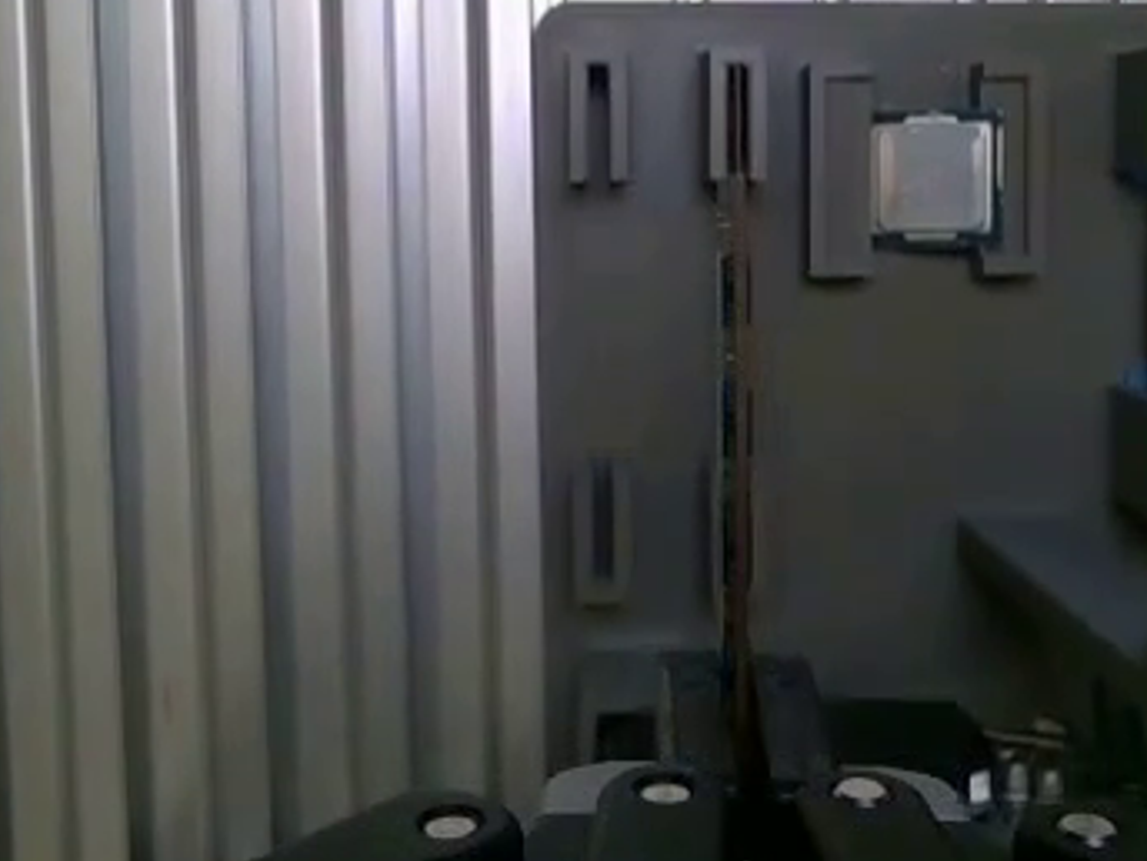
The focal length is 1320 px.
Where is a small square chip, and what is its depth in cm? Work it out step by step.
Position in the image: (931, 175)
Edges: (935, 111), (935, 245)
Apparent span = 245 - 111 = 134 px
True span ~ 3.6 cm
Depth = focal length * true span / apparent span = 1320 * 3.6 / 134 = 35.5 cm
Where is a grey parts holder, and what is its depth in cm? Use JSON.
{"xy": [905, 438], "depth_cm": 36.6}
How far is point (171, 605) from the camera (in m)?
0.36
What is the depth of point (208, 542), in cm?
36.5
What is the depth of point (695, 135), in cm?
35.6
